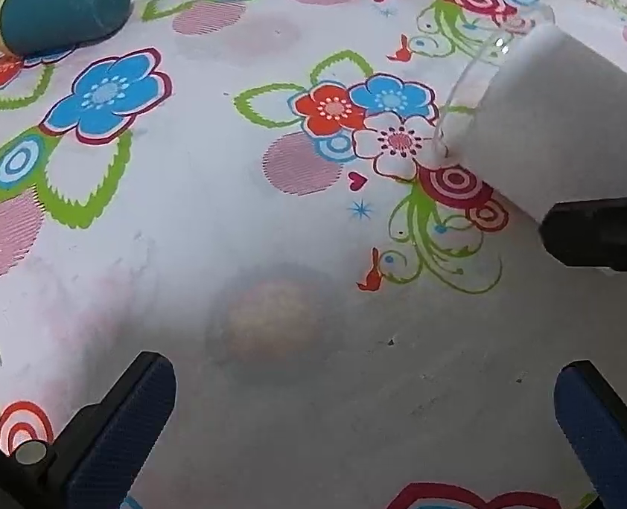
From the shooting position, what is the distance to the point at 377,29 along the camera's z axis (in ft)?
0.84

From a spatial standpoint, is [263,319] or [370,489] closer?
[370,489]

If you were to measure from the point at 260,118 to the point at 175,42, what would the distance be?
0.372 ft

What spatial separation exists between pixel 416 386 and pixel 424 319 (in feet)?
0.08

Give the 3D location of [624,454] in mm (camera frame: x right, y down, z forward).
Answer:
(60, 41, 69)

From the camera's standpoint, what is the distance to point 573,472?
0.11 meters

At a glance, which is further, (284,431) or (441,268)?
(441,268)

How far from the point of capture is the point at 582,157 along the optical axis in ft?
0.40

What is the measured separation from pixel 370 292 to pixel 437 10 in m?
0.22

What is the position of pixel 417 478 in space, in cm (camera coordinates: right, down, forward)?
(2.9, 6.6, 12.0)

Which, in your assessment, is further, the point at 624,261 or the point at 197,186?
the point at 197,186

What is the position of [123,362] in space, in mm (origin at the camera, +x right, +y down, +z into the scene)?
(-67, 38, 150)

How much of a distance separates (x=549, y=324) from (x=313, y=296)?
8.3 centimetres

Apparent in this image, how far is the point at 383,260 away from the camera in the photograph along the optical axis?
16.4cm

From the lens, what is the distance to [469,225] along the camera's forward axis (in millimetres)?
169

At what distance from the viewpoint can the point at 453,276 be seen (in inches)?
6.19

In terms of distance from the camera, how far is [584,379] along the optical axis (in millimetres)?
91

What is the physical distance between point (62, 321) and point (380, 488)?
13.1 cm

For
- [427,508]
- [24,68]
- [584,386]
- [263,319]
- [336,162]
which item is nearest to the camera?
[584,386]

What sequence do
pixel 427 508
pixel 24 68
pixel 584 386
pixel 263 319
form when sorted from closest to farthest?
pixel 584 386 < pixel 427 508 < pixel 263 319 < pixel 24 68

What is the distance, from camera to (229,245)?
6.85 inches

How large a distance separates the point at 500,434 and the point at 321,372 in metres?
0.06

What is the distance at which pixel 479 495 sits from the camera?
0.11m
